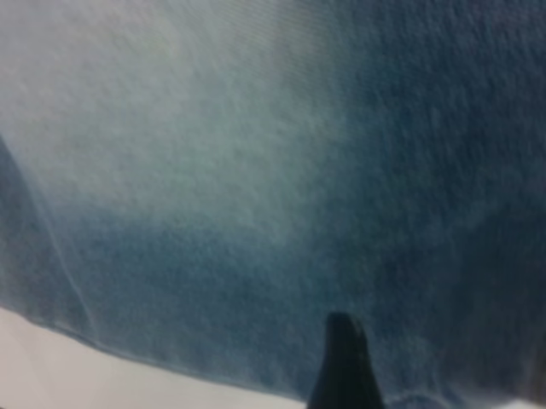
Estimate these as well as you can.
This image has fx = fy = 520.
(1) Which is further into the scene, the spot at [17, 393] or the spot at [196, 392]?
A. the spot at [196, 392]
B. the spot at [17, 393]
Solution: B
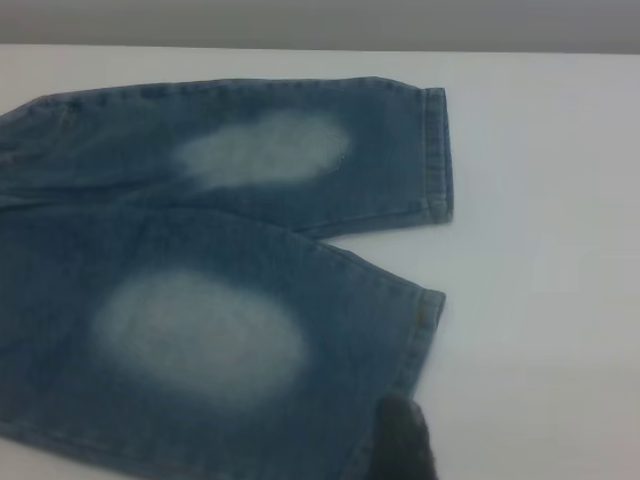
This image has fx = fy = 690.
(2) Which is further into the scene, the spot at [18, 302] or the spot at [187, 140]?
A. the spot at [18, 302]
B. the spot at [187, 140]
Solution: B
